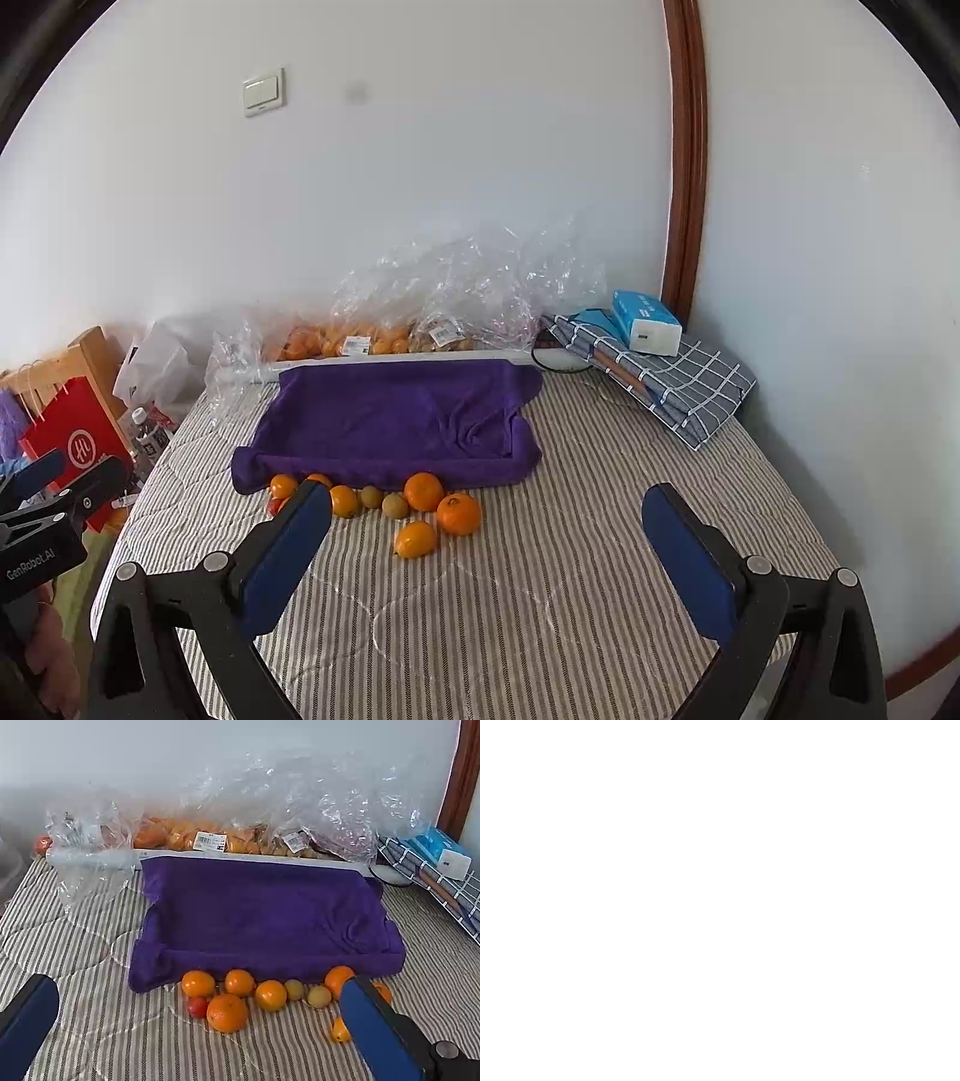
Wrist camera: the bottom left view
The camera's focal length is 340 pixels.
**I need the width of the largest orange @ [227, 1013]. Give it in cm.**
4.2 cm

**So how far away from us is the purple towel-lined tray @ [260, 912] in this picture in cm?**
48.2 cm

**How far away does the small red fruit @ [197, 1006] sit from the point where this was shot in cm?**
33.7 cm

